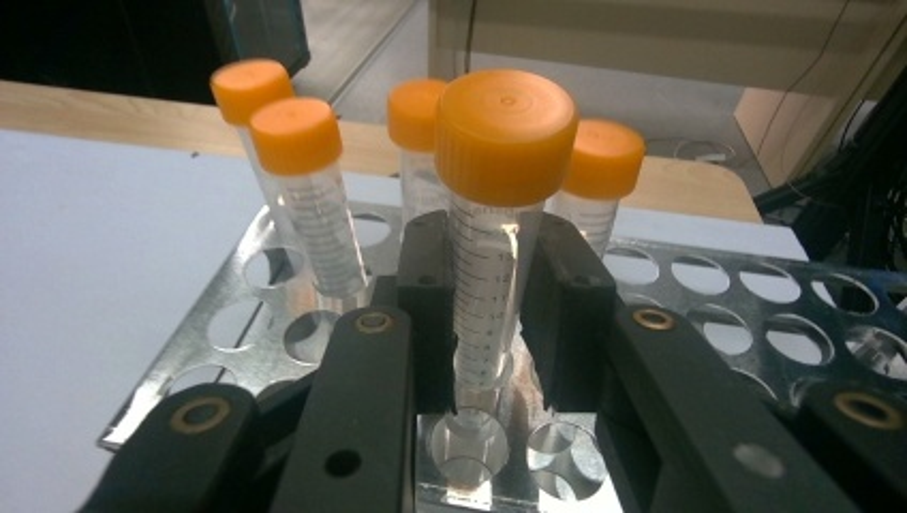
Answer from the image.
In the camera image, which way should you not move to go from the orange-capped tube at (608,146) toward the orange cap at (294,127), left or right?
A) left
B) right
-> B
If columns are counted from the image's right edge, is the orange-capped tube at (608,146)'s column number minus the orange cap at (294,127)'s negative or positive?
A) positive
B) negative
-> B
